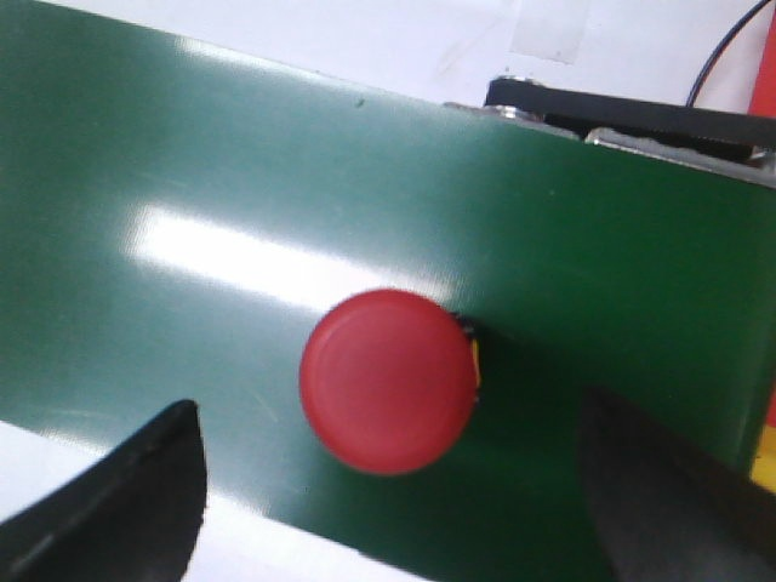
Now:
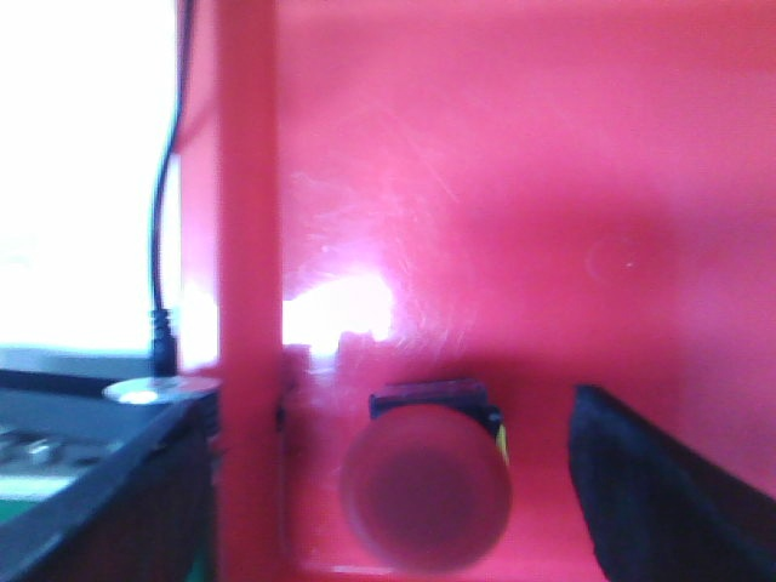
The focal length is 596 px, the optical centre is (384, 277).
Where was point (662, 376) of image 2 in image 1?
out of view
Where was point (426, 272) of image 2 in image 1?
out of view
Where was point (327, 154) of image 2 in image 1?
out of view
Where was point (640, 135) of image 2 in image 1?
out of view
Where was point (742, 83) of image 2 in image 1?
out of view
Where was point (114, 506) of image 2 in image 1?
on the gripper
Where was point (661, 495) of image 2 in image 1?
on the gripper
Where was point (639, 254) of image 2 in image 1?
out of view
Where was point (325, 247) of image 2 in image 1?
out of view
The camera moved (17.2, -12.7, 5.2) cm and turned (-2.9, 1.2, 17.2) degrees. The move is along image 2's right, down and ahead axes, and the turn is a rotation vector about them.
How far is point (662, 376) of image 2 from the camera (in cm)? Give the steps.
Same point in image 1: out of view, so can't triangulate
Depth by eye ≈ 19.9 cm
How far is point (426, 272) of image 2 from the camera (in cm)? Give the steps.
Same point in image 1: out of view, so can't triangulate
Depth by eye ≈ 20.6 cm
